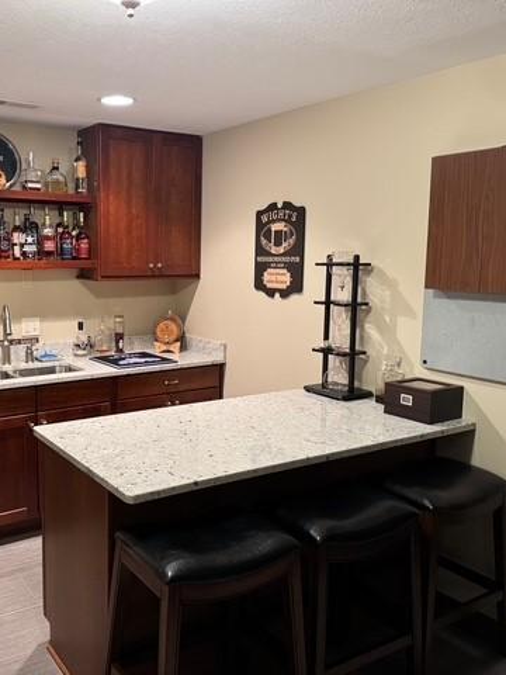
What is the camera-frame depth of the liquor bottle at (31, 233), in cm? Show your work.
Edge pixels: (30, 206), (30, 259)
True size across the view ≈ 31.0 cm
Apparent size = 259 − 206 = 53 px
Focal length ≈ 630 px
Distance from the camera = focal length × true size / apparent size = 630 × 31.0 / 53 = 368.5 cm
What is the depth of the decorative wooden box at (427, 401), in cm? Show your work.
Edge pixels: (382, 394), (463, 409)
True size across the view ≈ 33.4 cm
Apparent size = √((463 − 382)² + (409 − 394)²) = 82 px
Distance from the camera = focal length × true size / apparent size = 630 × 33.4 / 82 = 256.6 cm
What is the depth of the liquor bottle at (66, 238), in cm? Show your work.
Edge pixels: (64, 209), (67, 260)
True size across the view ≈ 30.5 cm
Apparent size = √((67 − 64)² + (260 − 209)²) = 51 px
Distance from the camera = focal length × true size / apparent size = 630 × 30.5 / 51 = 376.8 cm
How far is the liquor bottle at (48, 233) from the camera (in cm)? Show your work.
Edge pixels: (47, 206), (47, 259)
True size across the view ≈ 31.8 cm
Apparent size = 259 − 206 = 53 px
Distance from the camera = focal length × true size / apparent size = 630 × 31.8 / 53 = 378.0 cm
